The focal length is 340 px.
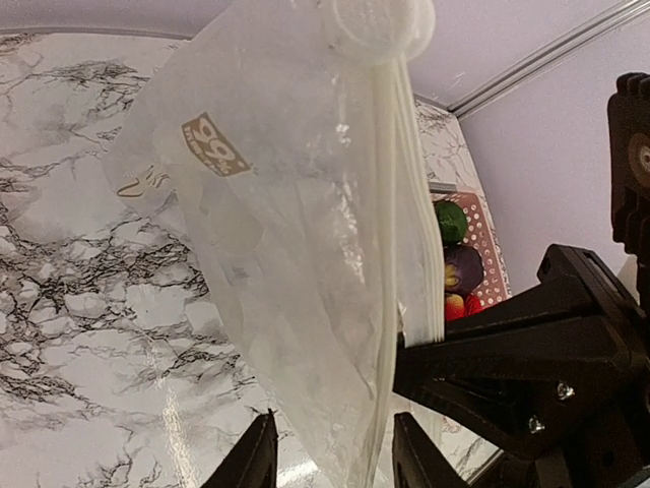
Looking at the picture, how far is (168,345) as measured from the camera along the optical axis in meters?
0.28

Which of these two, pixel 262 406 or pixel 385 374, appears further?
pixel 262 406

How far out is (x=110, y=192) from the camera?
28.0 cm

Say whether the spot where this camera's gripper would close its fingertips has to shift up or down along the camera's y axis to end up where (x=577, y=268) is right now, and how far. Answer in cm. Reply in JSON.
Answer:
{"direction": "up", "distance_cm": 4.6}

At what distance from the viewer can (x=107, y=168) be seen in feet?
0.91

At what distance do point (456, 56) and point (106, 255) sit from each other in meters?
0.65

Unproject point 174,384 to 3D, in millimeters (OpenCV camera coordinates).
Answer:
(-142, 120, 271)

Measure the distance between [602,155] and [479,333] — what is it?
65.9 centimetres

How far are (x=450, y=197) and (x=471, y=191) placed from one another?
0.133ft

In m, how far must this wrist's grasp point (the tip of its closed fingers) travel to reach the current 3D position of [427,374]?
0.03

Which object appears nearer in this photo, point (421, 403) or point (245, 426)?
point (421, 403)

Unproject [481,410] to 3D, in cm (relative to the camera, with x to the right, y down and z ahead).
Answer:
(5.5, 5.9, 10.9)

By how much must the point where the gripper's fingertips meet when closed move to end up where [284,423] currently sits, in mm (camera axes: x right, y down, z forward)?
(-49, 123, 226)

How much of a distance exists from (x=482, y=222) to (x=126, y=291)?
19.09 inches

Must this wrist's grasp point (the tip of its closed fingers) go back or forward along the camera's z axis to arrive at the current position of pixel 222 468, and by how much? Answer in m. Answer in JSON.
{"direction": "back", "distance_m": 0.030}

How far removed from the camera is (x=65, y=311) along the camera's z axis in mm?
232

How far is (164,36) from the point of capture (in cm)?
35.5

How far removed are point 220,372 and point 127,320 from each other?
0.10 meters

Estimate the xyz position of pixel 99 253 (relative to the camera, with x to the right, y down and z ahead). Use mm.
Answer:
(-211, 3, 262)

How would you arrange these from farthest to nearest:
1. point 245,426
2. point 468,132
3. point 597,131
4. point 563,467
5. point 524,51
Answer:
point 468,132
point 524,51
point 597,131
point 245,426
point 563,467

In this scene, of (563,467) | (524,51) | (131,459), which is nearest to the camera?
(563,467)

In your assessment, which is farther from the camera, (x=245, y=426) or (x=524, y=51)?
(x=524, y=51)

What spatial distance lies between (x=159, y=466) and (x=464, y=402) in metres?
0.28

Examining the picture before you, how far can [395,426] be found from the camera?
9.2 cm

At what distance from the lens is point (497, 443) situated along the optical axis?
4.20 inches

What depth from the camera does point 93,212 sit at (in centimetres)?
26.7

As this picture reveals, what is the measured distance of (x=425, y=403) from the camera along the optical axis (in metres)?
0.11
